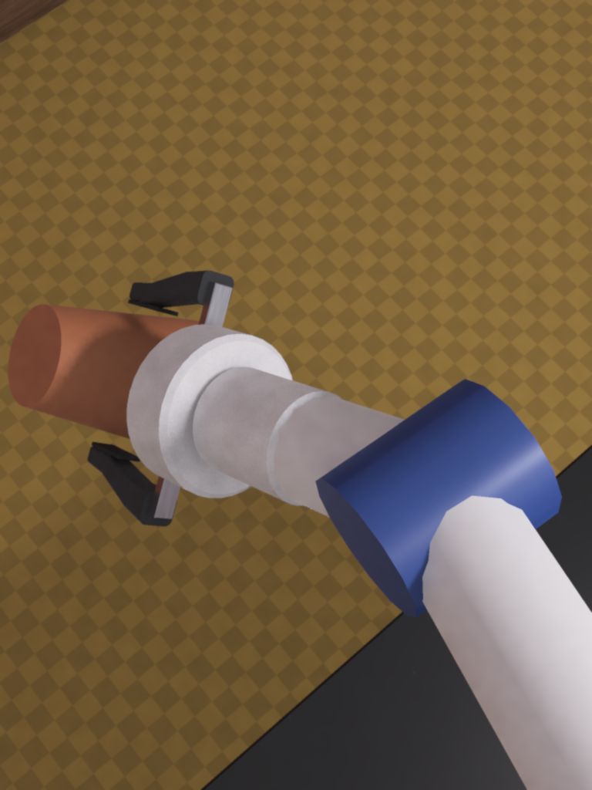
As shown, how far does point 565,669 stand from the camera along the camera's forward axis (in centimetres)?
31.8

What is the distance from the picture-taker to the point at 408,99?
6.718ft

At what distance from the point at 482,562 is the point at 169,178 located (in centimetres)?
173.6

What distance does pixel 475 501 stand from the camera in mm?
361

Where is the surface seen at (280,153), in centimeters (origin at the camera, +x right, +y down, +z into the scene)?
(-3.0, -47.5, 200.4)

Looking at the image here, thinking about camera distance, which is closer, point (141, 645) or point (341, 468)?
point (341, 468)

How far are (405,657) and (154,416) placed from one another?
373mm

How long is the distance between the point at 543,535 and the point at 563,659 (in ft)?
1.576

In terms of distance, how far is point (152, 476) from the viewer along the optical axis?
1773 millimetres

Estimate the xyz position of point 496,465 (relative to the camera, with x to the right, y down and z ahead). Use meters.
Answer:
(0.072, 0.025, 0.364)

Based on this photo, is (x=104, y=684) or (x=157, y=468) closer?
(x=157, y=468)

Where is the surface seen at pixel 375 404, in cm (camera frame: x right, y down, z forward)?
(14.1, 1.7, 181.8)

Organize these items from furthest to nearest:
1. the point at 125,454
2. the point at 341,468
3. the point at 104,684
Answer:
the point at 104,684
the point at 125,454
the point at 341,468

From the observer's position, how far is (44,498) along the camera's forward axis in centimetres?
176.0

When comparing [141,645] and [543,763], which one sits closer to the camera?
[543,763]

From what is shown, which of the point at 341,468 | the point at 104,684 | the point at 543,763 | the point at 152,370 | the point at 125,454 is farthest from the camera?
the point at 104,684

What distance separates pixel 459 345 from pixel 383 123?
1.633 feet

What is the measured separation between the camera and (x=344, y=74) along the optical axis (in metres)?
2.070

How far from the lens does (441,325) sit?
1871 millimetres

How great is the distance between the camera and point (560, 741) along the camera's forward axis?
1.011 feet

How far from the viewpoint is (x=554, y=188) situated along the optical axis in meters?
1.973

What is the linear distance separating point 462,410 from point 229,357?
0.463ft

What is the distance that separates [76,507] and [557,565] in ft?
4.867
